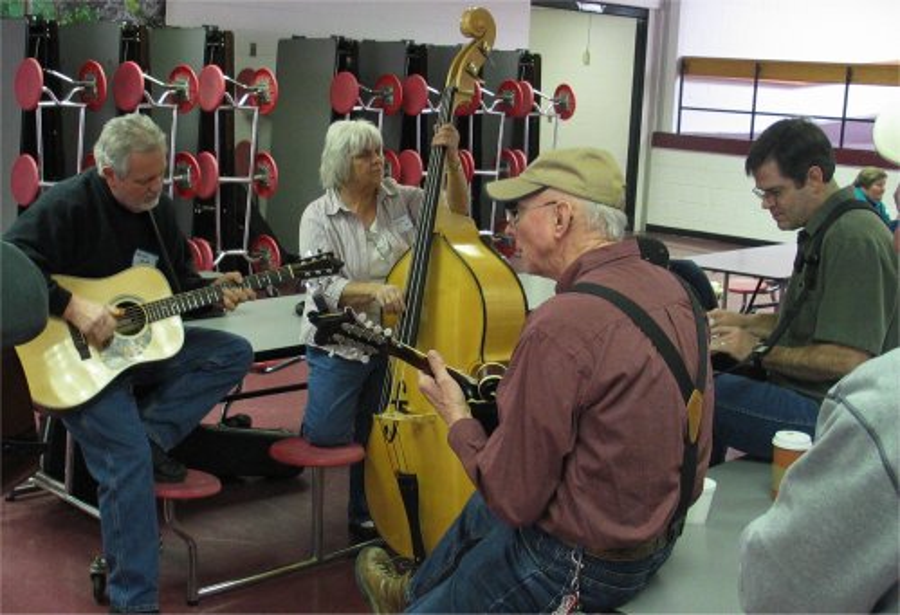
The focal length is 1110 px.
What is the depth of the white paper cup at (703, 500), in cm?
256.1
